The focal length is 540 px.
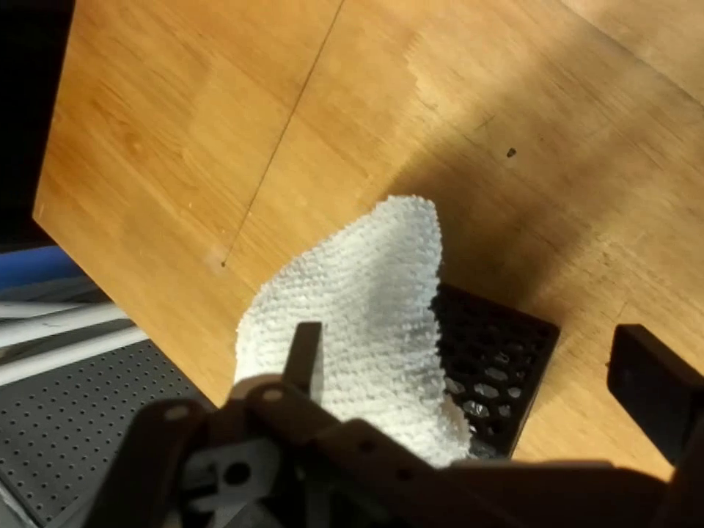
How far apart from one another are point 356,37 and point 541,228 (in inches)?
6.66

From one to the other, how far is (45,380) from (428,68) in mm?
1003

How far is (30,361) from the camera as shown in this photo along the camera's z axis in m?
0.95

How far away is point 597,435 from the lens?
350 mm

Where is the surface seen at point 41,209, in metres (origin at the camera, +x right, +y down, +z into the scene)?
(-0.332, -0.058, 0.585)

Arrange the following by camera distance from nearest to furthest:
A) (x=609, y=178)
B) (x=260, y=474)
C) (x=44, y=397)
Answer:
1. (x=260, y=474)
2. (x=609, y=178)
3. (x=44, y=397)

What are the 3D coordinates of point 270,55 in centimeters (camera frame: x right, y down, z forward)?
(-5.8, -14.8, 38.4)

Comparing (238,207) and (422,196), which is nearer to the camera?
(422,196)

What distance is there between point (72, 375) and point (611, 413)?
1.03 metres

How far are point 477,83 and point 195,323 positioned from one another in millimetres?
341

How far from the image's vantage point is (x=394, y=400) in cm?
18.6

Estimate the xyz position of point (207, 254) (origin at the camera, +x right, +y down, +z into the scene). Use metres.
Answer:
(-0.127, -0.009, 0.480)

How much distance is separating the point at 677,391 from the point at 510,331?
0.20 m

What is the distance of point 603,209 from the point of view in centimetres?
30.5

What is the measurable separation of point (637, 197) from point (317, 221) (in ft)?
0.71

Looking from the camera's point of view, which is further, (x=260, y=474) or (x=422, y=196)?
(x=422, y=196)

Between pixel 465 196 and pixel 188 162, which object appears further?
pixel 188 162

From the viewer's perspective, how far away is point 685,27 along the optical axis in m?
0.26

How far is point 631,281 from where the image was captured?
12.18 inches

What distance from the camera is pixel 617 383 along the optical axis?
0.502 ft

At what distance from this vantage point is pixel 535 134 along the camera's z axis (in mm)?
311

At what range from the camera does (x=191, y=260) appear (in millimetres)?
494

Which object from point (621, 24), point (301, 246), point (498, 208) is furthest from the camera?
point (301, 246)
